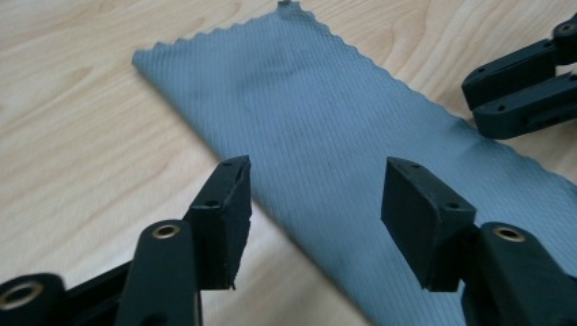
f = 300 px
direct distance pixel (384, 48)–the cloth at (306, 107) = 8.1 cm
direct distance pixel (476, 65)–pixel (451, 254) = 18.3 cm
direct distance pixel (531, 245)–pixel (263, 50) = 18.0 cm
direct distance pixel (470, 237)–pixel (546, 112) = 11.1 cm
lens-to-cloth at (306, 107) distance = 17.2 cm
